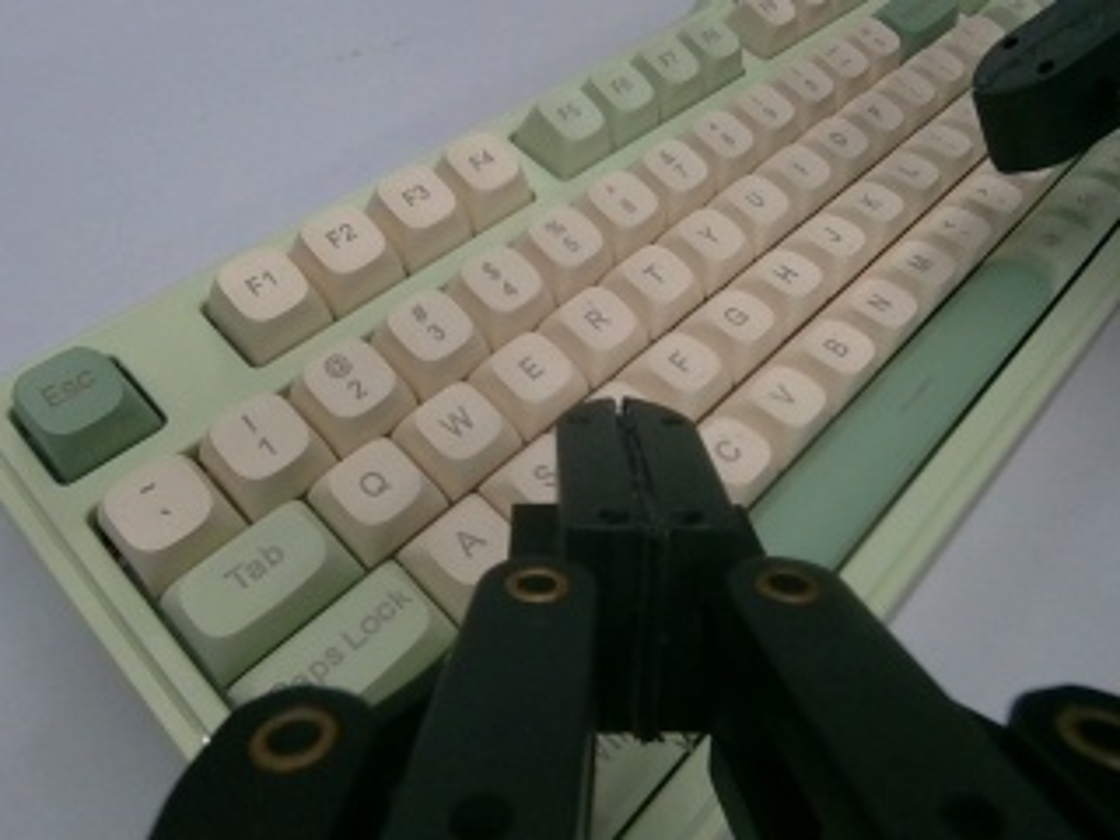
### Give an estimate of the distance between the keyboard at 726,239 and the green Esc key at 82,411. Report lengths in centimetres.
13.4 centimetres

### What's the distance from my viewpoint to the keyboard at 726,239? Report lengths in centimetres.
17.3 centimetres

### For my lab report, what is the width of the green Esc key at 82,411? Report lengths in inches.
0.7 inches

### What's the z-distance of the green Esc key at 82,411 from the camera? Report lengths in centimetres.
12.7 centimetres

